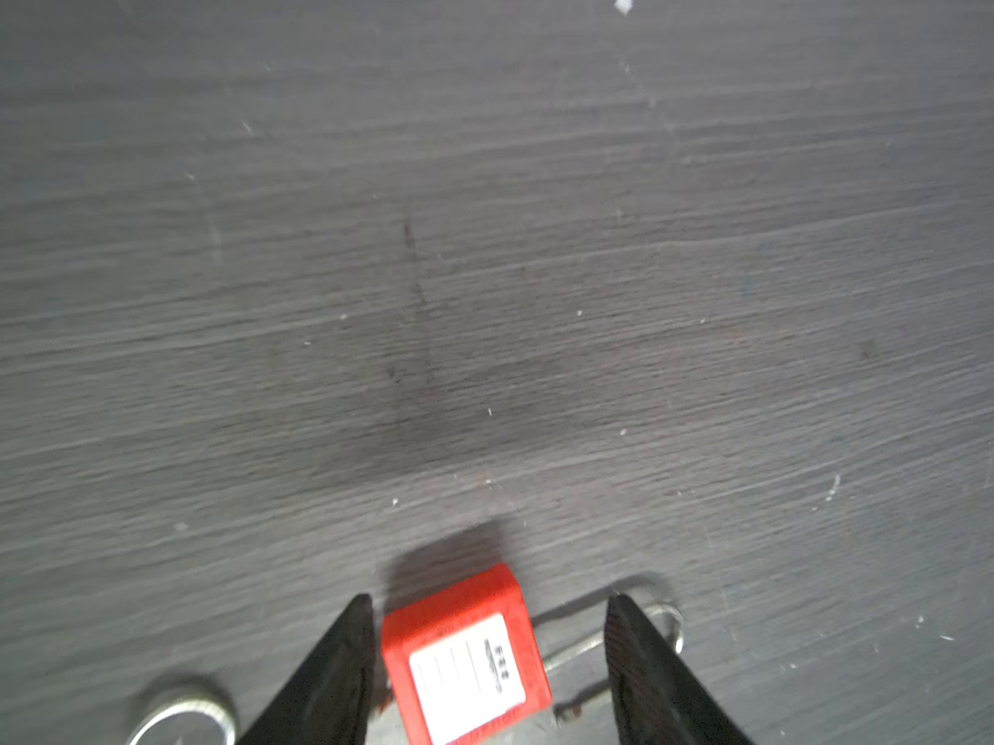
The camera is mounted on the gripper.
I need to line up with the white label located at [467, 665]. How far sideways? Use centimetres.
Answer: 0.7 cm to the left.
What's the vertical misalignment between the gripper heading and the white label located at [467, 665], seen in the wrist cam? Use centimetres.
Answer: 4.9 cm down.
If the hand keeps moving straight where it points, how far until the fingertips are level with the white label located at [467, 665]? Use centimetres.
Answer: 1.8 cm.
